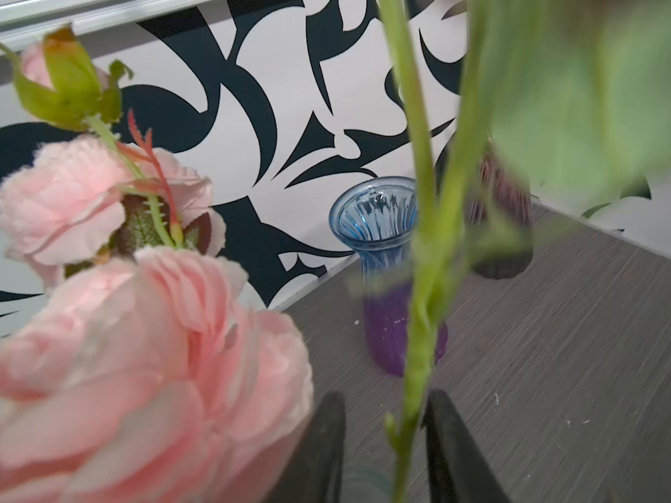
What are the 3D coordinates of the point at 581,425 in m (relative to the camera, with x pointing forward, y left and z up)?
(0.316, -0.260, -0.172)

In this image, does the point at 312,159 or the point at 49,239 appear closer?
the point at 49,239

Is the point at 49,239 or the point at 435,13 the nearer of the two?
the point at 49,239

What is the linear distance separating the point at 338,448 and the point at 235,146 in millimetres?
435

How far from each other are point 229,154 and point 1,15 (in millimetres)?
213

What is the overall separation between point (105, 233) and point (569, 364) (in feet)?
1.470

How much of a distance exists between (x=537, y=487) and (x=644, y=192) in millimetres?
447

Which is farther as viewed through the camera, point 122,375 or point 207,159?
point 207,159

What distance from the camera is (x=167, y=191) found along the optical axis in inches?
5.34

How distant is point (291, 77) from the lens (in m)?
0.448

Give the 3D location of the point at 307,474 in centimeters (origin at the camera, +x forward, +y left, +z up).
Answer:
(6.8, 0.5, -4.1)

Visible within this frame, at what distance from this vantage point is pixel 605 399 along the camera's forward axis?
322mm

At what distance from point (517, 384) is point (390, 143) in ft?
1.357

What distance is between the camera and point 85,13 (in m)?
0.316

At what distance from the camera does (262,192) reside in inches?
19.72

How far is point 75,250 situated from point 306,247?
0.447 metres

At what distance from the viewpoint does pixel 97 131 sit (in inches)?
5.23

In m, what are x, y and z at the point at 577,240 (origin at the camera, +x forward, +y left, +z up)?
(0.471, -0.395, 0.017)

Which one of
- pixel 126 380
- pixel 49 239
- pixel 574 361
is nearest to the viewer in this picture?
pixel 126 380

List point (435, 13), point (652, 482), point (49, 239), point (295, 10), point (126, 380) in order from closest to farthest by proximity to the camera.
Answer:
point (126, 380)
point (49, 239)
point (652, 482)
point (295, 10)
point (435, 13)

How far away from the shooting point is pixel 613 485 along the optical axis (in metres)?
0.279

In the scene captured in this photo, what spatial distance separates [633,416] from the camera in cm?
30.5

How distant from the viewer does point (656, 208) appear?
437 millimetres
